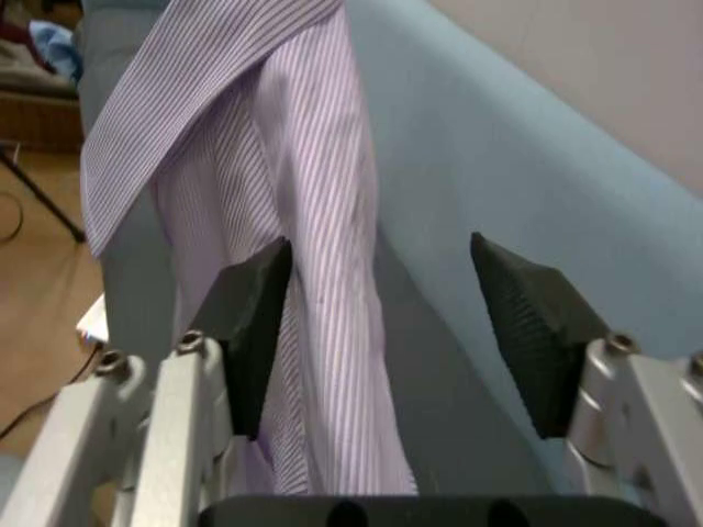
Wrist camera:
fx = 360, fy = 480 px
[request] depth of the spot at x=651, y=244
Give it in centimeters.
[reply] Its depth is about 46.6 centimeters.
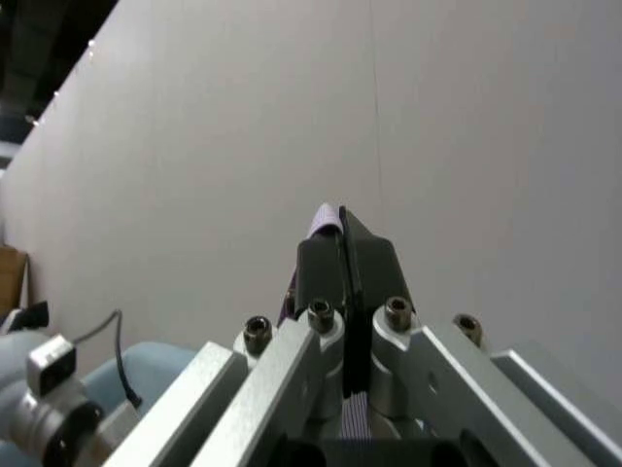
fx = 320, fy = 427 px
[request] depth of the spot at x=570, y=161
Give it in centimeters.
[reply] Its depth is about 49.5 centimeters.
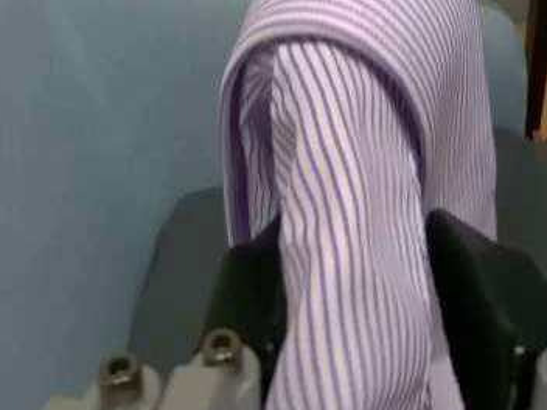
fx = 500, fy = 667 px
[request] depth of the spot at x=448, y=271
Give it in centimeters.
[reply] Its depth is about 12.7 centimeters.
